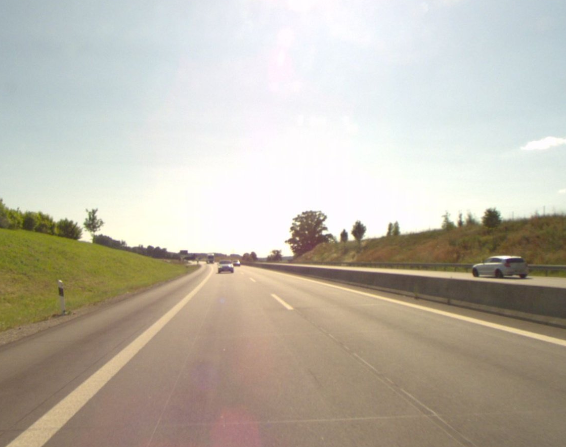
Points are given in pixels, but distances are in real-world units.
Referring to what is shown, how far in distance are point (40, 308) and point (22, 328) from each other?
6316mm

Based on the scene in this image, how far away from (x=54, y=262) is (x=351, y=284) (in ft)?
62.8

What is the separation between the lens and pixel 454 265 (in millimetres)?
44308

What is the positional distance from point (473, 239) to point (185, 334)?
51.4 metres

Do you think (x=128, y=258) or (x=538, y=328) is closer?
(x=538, y=328)

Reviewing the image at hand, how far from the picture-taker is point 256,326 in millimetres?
10910

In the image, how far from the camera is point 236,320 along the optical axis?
12.3 metres

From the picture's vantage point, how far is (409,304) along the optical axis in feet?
49.3

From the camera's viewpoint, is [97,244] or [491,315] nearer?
[491,315]

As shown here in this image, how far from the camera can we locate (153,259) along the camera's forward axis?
71457 millimetres

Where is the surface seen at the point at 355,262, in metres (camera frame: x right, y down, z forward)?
(11.04, 6.46, 75.38)

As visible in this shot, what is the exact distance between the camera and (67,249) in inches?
1418

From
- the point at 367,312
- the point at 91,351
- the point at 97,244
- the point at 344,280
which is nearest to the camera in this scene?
the point at 91,351

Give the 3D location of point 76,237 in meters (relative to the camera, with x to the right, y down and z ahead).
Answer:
(-24.92, 1.73, 52.48)

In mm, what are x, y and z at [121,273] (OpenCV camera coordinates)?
(-14731, 4524, 39682)

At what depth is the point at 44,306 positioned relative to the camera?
1756cm

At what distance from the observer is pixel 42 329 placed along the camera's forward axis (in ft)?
36.0

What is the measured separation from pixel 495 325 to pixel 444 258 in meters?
46.0

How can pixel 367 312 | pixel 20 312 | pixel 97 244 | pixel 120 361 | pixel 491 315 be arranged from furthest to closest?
pixel 97 244 → pixel 20 312 → pixel 367 312 → pixel 491 315 → pixel 120 361

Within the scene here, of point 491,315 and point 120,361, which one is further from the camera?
point 491,315

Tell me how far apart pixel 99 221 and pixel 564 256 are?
5273 cm

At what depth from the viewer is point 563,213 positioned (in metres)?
47.5

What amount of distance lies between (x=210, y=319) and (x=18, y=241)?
22266mm
